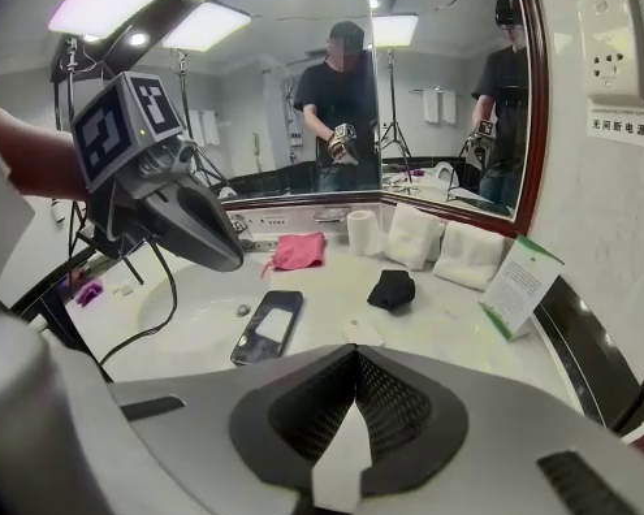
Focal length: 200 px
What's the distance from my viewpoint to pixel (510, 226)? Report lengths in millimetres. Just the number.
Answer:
263
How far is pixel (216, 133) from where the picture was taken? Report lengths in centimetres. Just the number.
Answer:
177.5
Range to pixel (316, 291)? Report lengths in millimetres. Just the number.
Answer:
413
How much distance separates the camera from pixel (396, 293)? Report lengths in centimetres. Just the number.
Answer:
31.7
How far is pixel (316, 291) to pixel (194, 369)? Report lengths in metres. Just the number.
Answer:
0.268
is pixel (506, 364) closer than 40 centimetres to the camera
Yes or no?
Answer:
yes
